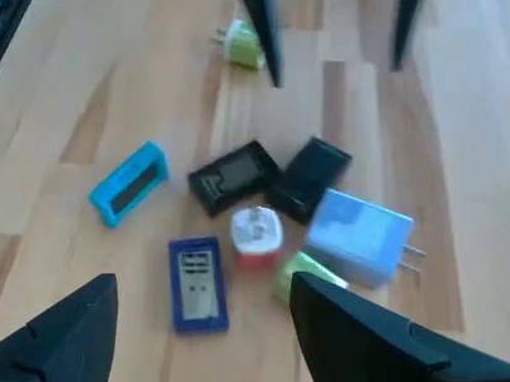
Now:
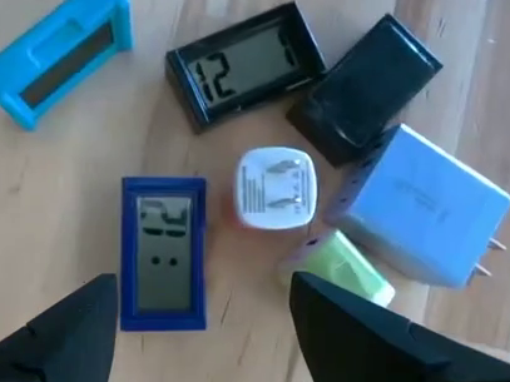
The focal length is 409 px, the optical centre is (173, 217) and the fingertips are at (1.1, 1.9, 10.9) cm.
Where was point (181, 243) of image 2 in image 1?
[207, 276]
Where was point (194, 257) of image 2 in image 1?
[216, 283]
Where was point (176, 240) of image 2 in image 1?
[204, 275]
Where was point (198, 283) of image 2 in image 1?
[221, 299]
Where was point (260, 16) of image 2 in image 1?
[238, 150]
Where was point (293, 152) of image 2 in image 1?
[263, 209]
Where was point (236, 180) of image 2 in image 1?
[231, 228]
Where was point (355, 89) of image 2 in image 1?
[299, 176]
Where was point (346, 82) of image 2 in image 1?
[293, 173]
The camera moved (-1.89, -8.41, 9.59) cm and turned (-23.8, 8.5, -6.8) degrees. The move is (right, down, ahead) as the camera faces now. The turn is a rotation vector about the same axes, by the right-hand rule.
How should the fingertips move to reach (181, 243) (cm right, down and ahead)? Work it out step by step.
Same point in image 1: (207, 276)
Lens distortion: small
Corrected for the turn = (207, 276) rotated by (23.8, -8.5, 6.8) degrees = (149, 103)
Disparity in y = 103 − 243 = -140 px
Pixels from centre = 103 − 217 = -114 px
Depth = (focal length × move down − pixels from centre × move ahead) ÷ disparity = (409 × (-8.41) − (-114) × 9.59) ÷ (-140) = (-3439.69 − (-1093.26)) ÷ (-140) = -2346.43 ÷ (-140) = 16.8 cm
Right of the camera = (x − centre x) × depth ÷ focal length = (181 − 173) × 16.8 ÷ 409 = 0.3 cm
Down from the camera = (y − centre y) × depth ÷ focal length = (243 − 217) × 16.8 ÷ 409 = 1.1 cm
Offset = (right, down, depth) − fingertips = (0.3, 1.1, 16.8) − (1.1, 1.9, 10.9) = (-0.8, -0.8, 5.9) cm
Between the fingers? no
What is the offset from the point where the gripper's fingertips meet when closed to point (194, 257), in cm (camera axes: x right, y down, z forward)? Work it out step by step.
Same point in image 1: (216, 283)
Lens distortion: small
Corrected for the turn = (216, 283) rotated by (23.8, -8.5, 6.8) degrees = (157, 111)
Disparity in y = 111 − 257 = -146 px
Pixels from centre = 111 − 217 = -106 px
Depth = (focal length × move down − pixels from centre × move ahead) ÷ disparity = (409 × (-8.41) − (-106) × 9.59) ÷ (-146) = (-3439.69 − (-1016.54)) ÷ (-146) = -2423.15 ÷ (-146) = 16.6 cm
Right of the camera = (x − centre x) × depth ÷ focal length = (194 − 173) × 16.6 ÷ 409 = 0.9 cm
Down from the camera = (y − centre y) × depth ÷ focal length = (257 − 217) × 16.6 ÷ 409 = 1.6 cm
Offset = (right, down, depth) − fingertips = (0.9, 1.6, 16.6) − (1.1, 1.9, 10.9) = (-0.2, -0.3, 5.7) cm
Between the fingers? no
